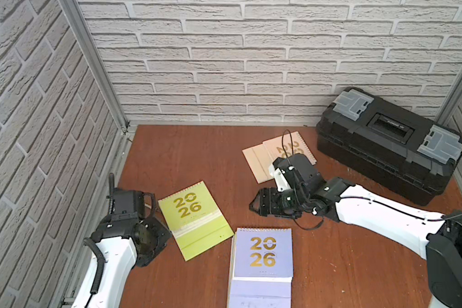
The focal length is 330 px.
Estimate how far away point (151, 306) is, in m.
0.834
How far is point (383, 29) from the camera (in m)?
0.993
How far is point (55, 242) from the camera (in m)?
0.881
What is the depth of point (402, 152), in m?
0.935
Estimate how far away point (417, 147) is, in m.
0.936
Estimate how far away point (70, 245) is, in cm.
95.4
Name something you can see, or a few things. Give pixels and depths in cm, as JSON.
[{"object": "black plastic toolbox", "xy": [411, 155], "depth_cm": 92.8}]
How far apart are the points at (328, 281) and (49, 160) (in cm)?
78.8
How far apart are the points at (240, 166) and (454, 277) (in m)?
0.758
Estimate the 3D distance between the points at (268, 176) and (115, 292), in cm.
65.5
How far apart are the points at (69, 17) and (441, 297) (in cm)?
108.8
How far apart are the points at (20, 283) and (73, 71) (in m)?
0.571
